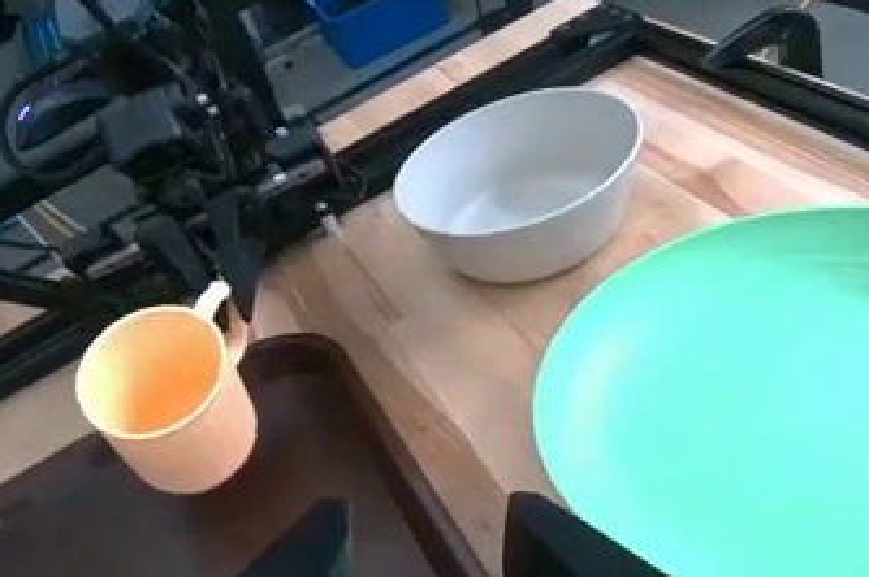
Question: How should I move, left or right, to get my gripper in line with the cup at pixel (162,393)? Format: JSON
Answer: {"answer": "left"}

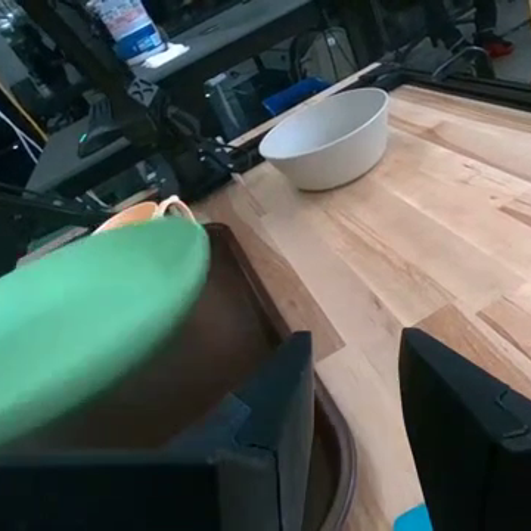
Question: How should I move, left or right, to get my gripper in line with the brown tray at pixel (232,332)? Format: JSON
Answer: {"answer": "left"}

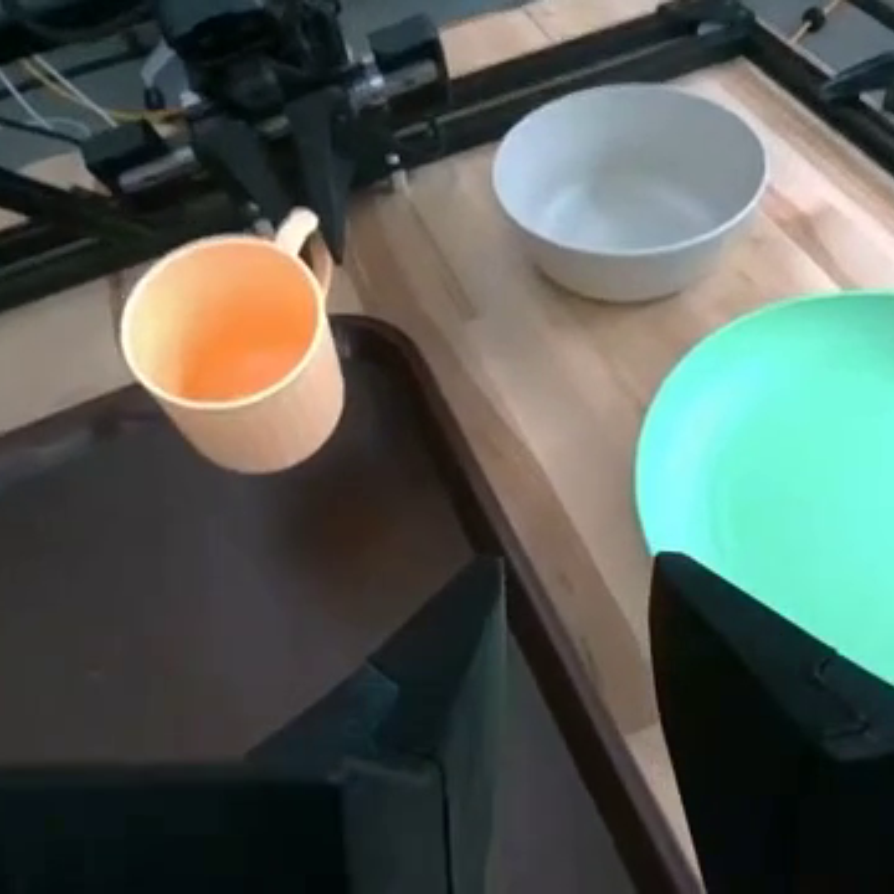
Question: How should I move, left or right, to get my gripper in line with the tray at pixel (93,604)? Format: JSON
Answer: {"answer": "left"}

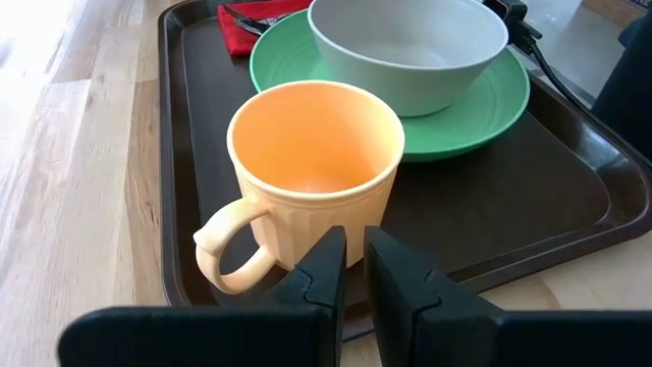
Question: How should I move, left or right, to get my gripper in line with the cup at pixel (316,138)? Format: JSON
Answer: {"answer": "left"}

